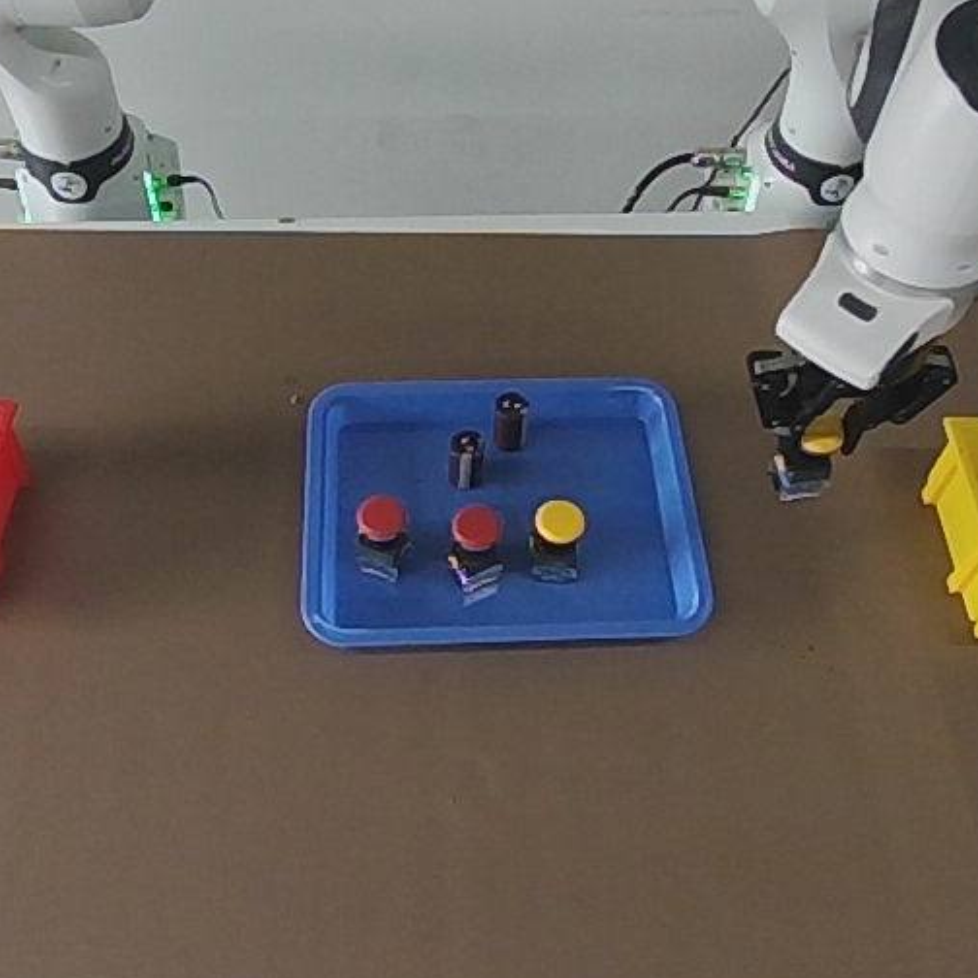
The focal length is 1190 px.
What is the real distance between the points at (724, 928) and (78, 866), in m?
0.464
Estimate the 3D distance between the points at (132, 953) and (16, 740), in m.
0.192
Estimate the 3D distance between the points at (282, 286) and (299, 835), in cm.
56.0
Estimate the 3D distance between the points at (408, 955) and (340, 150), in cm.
140.7
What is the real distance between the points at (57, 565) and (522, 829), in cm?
44.5
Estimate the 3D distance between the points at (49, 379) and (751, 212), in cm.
80.2
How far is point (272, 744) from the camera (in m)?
0.918
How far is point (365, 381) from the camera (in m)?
1.092
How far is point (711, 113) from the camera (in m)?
1.899
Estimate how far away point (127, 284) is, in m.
1.197
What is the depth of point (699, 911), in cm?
85.1
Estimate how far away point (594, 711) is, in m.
0.940
